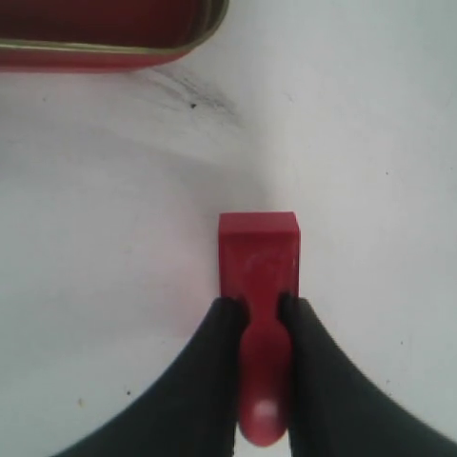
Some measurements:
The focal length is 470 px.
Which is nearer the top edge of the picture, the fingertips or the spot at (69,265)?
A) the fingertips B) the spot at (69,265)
B
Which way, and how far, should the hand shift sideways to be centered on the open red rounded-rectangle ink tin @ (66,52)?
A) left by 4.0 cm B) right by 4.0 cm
A
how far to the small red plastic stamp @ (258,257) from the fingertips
2.2 cm
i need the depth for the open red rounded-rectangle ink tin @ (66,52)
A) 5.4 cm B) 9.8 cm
B
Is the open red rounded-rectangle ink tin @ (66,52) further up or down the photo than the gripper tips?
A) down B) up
B
